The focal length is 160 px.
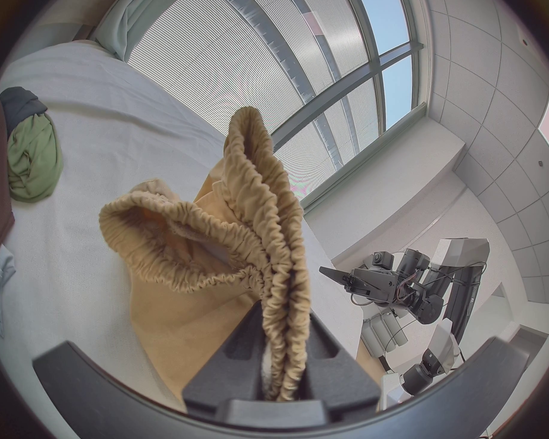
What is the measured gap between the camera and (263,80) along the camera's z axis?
2.974 feet

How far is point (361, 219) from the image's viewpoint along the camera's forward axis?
70.59 inches

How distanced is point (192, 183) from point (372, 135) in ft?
7.547

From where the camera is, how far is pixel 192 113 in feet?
2.347

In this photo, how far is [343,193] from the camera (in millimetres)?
1949

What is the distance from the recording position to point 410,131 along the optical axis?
1.596 meters

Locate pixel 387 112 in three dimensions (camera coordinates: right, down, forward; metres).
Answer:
(1.527, -1.460, 1.535)

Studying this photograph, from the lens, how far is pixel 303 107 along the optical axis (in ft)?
3.997

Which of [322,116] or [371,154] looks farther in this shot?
[371,154]

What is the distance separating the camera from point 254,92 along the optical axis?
0.963 m

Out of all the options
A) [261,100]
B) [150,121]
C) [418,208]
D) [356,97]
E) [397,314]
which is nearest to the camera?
[150,121]

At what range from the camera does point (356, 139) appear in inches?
65.08

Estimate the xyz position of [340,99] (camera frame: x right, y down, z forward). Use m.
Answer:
(0.596, -1.103, 1.124)

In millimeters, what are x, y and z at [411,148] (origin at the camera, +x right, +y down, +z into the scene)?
(1888, -982, 1572)

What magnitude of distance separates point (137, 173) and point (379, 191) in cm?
220.8

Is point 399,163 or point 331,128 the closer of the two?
point 331,128

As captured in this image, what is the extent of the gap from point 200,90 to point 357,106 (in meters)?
1.530

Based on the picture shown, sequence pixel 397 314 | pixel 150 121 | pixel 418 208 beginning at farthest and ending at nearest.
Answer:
pixel 418 208 > pixel 397 314 > pixel 150 121

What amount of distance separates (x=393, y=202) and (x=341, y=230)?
76.5 cm

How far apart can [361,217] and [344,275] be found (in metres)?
1.809

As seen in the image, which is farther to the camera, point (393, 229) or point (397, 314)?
point (393, 229)

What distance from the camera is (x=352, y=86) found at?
1.049 metres

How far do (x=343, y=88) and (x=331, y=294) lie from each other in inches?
64.35
